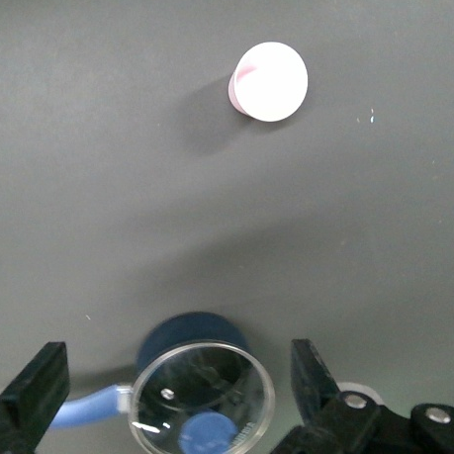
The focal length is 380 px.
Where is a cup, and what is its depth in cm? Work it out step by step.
Position in the image: (268, 80)
Edge pixels: (252, 117), (288, 45)
Size in the image = √((288 - 252)² + (117 - 45)²) = 80 px
Real size ≈ 7.7 cm
Depth = focal length · real size / size in the image = 380 · 7.7 / 80 = 36.6 cm
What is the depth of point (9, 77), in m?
0.418
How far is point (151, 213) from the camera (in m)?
0.475
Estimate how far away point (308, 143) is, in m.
0.484
